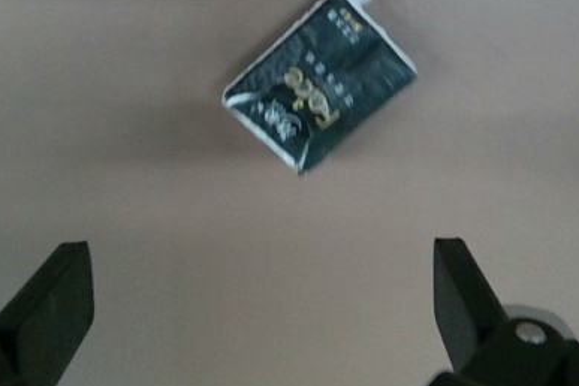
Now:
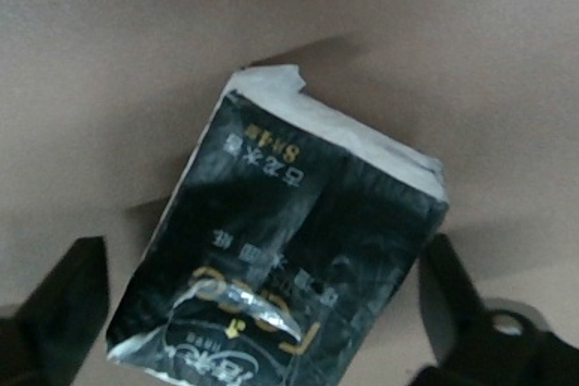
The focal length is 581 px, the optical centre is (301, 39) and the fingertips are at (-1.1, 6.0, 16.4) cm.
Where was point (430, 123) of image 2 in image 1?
[415, 48]
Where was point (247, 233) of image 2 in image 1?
[322, 58]
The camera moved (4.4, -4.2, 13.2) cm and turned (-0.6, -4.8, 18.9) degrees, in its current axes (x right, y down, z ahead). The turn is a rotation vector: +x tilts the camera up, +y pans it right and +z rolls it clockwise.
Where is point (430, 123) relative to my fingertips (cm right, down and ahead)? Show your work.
Same point in image 1: (415, 48)
Lens distortion: small
Corrected for the turn = (415, 48) rotated by (0.6, 4.8, -18.9) degrees = (461, -4)
Shift in y = -4 - 123 = -127 px
Pixels from centre = -4 - 39 = -43 px
Depth = (focal length * move down - pixels from centre * move ahead) / shift = (581 * (-4.2) - (-43) * 13.2) / (-127) = (-2440.2 - (-567.6)) / (-127) = -1872.6 / (-127) = 14.7 cm
Right of the camera = (x - centre x) * depth / focal length = (430 - 301) * 14.7 / 581 = 3.3 cm
Down from the camera = (y - centre y) * depth / focal length = (123 - 39) * 14.7 / 581 = 2.1 cm
From the fingertips = (right, down, depth) - fingertips = (3.3, 2.1, 14.7) - (-1.1, 6.0, 16.4) = (4.4, -3.9, -1.7) cm
Is that point where the fingertips would close? no
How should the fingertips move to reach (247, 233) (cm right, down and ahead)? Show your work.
Same point in image 1: (322, 58)
Lens distortion: small
Corrected for the turn = (322, 58) rotated by (0.6, 4.8, -18.9) degrees = (374, 36)
Shift in y = 36 - 233 = -197 px
Pixels from centre = 36 - 39 = -3 px
Depth = (focal length * move down - pixels from centre * move ahead) / shift = (581 * (-4.2) - (-3) * 13.2) / (-197) = (-2440.2 - (-39.6)) / (-197) = -2400.6 / (-197) = 12.2 cm
Right of the camera = (x - centre x) * depth / focal length = (247 - 301) * 12.2 / 581 = -1.1 cm
Down from the camera = (y - centre y) * depth / focal length = (233 - 39) * 12.2 / 581 = 4.1 cm
From the fingertips = (right, down, depth) - fingertips = (-1.1, 4.1, 12.2) - (-1.1, 6.0, 16.4) = (0.0, -1.9, -4.2) cm
Is that point where the fingertips would close? no
